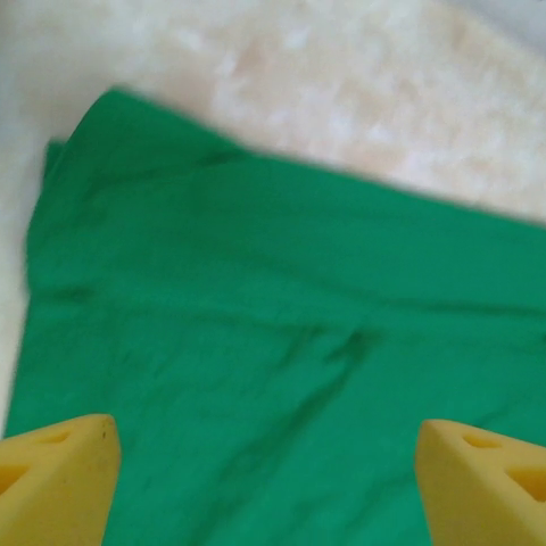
Give the lateral move that would center the gripper on the wrinkled t-shirt near (306,342). Use a full sentence.
To be in line with the wrinkled t-shirt near (306,342), the fingertips should slide 22 mm to the right.
How far forward of the tool tip is the wrinkled t-shirt near (306,342), along the tool axis? Use a full sentence.
Only counting the approach direction, the wrinkled t-shirt near (306,342) is forward of the fingertip plane by 148 mm.
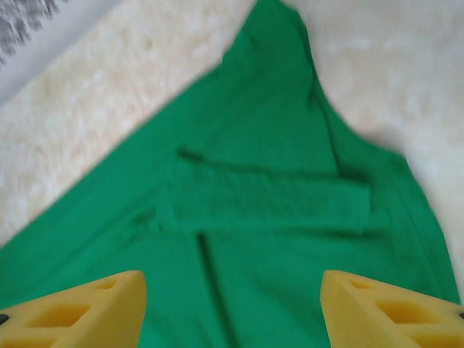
Give the lateral move that would center the gripper on the t-shirt near (268,232). Use a full sentence.
To be in line with the t-shirt near (268,232), the fingertips should slide 30 mm to the right.
How far forward of the tool tip is the t-shirt near (268,232), along the tool axis? Use a full sentence.
Only counting the approach direction, the t-shirt near (268,232) is forward of the fingertip plane by 124 mm.
